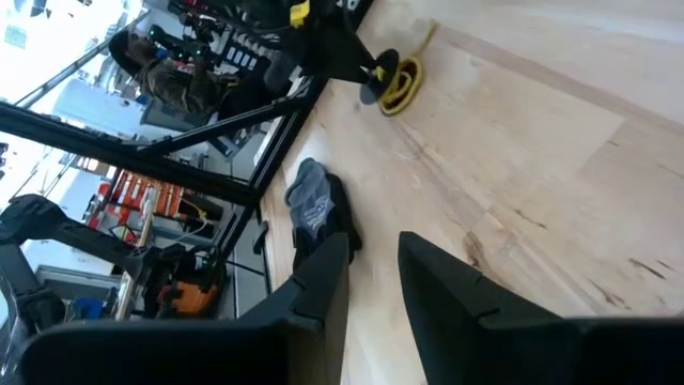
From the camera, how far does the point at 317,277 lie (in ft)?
0.239

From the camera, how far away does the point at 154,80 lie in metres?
2.110

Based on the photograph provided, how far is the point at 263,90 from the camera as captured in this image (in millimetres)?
2325

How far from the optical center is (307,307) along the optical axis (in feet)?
0.200

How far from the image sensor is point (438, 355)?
2.97 inches

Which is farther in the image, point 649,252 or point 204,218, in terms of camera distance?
point 204,218

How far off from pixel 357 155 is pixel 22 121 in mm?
509

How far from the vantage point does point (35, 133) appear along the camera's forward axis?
0.527 metres

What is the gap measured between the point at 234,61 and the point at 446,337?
7.557 feet

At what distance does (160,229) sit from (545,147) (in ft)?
12.270

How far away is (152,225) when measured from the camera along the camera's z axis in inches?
130.64

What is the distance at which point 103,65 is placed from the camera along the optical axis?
13.076ft

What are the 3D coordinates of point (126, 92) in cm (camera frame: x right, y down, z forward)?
(-256.7, -116.9, 412.8)

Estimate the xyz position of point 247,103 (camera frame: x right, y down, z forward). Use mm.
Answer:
(-626, -584, 2332)

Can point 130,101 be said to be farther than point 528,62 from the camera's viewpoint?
Yes

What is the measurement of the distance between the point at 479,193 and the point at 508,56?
0.120 metres

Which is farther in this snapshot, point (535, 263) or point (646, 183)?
point (535, 263)

